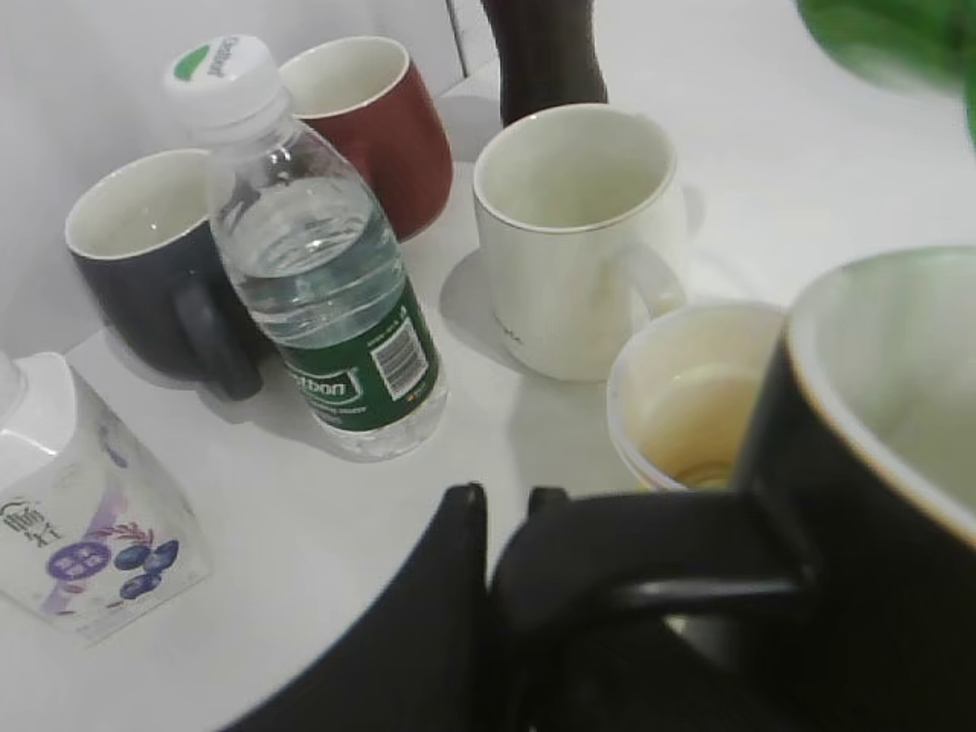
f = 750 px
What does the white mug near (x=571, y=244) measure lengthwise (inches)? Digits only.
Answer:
4.6
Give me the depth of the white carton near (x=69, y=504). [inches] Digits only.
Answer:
9.6
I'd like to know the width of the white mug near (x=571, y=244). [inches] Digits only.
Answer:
3.1
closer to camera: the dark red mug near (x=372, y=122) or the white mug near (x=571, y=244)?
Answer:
white mug
